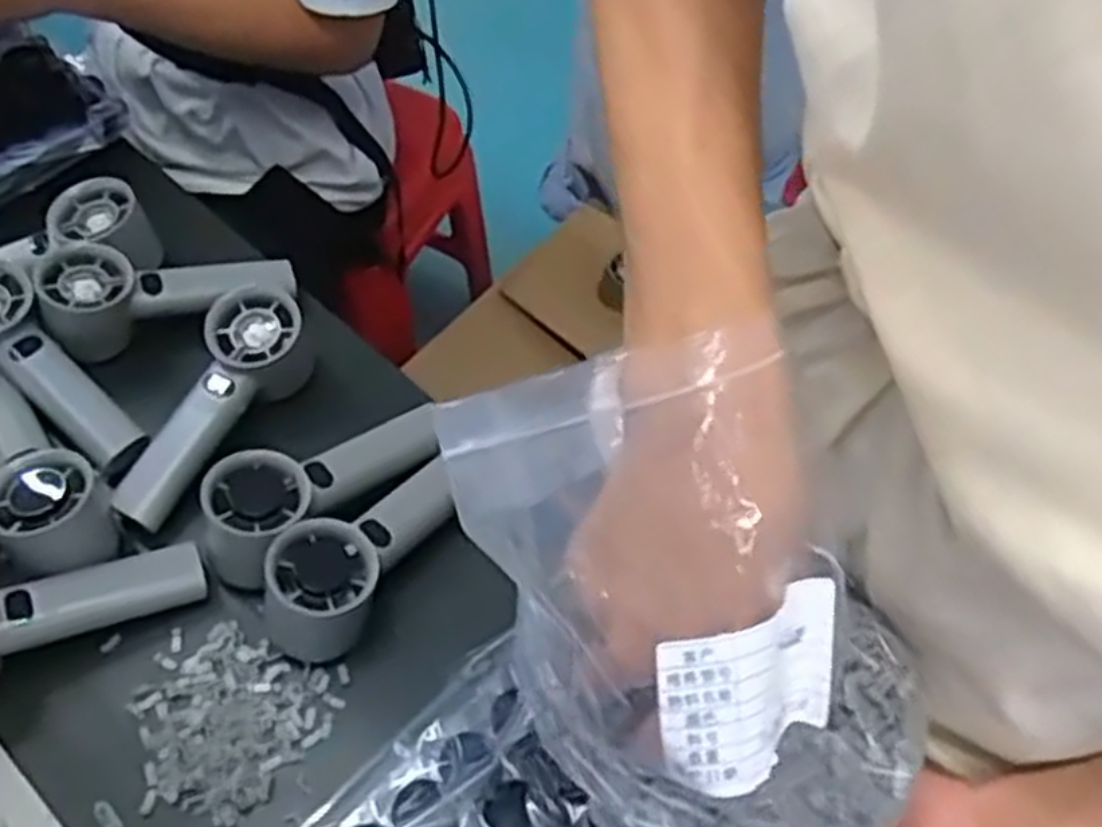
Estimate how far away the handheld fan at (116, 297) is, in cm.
67.1
